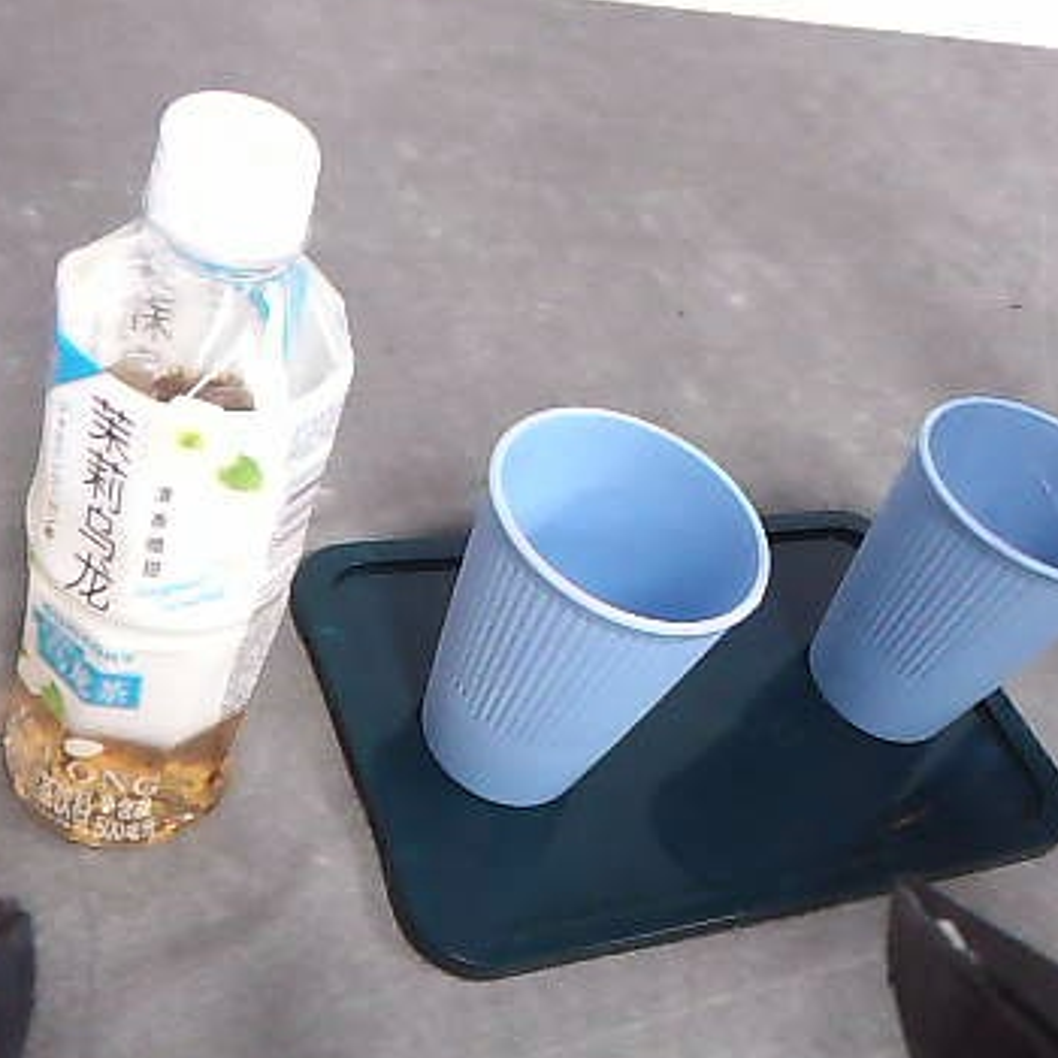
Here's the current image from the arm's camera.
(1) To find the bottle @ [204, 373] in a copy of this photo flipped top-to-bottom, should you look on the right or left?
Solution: Left.
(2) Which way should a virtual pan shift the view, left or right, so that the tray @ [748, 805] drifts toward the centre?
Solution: Right.
